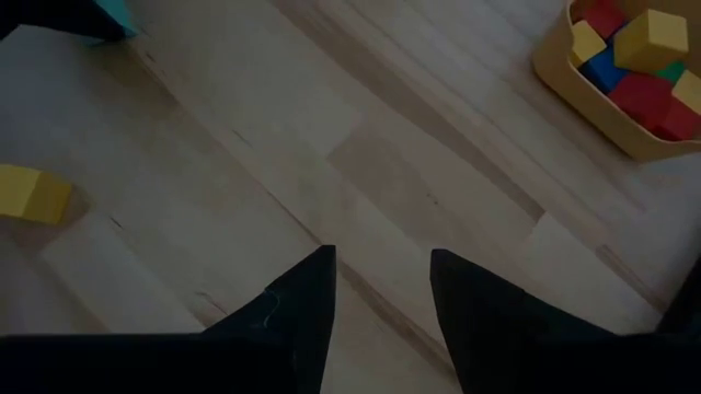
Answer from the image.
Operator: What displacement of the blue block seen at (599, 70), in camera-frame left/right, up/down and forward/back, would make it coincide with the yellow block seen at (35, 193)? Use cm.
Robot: left by 37.9 centimetres / down by 9.6 centimetres / back by 6.3 centimetres
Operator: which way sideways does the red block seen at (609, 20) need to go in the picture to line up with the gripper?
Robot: left
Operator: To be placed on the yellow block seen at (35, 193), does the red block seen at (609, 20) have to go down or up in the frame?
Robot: down
